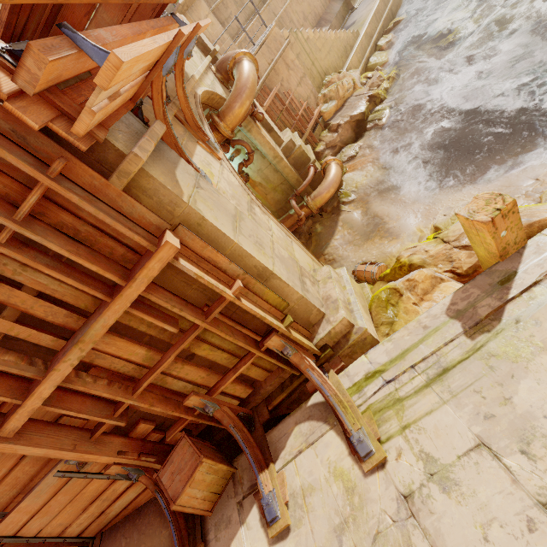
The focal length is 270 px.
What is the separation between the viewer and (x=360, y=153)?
10297mm

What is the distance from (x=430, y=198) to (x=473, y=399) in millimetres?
6090

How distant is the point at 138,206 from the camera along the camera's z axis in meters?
2.35

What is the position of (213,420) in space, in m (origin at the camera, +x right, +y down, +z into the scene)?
(-0.84, 2.05, 3.82)

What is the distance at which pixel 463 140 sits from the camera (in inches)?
327

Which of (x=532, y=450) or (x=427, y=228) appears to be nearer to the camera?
(x=532, y=450)

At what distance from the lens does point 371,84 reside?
39.7 ft

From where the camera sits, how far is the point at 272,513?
300cm

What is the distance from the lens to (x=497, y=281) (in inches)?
134

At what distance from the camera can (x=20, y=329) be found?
2547 millimetres

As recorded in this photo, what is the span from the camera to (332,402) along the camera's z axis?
11.0ft

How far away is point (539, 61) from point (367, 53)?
7744 mm

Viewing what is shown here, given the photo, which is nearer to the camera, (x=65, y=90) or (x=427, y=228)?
(x=65, y=90)

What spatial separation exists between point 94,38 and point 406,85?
1288 centimetres

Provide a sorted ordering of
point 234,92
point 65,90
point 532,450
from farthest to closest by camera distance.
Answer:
point 234,92, point 532,450, point 65,90

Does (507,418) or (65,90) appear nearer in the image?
(65,90)

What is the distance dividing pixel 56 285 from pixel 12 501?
3402 millimetres

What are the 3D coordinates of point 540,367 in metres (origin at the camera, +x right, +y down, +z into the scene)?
(2.64, 0.93, 2.70)

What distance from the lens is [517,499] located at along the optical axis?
2258 millimetres

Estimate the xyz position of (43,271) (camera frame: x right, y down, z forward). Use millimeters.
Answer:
(-1811, -17, 2150)

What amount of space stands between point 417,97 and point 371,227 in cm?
663

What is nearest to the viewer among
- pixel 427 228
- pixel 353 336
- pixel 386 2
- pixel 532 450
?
pixel 532 450

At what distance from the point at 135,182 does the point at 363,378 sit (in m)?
3.37
